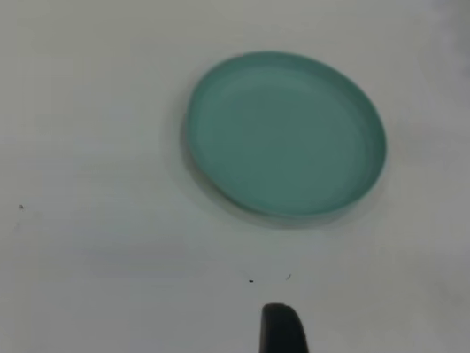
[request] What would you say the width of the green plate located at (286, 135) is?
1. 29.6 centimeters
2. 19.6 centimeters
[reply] 2. 19.6 centimeters
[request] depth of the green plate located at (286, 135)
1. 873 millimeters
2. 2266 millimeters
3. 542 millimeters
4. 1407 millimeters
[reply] 3. 542 millimeters
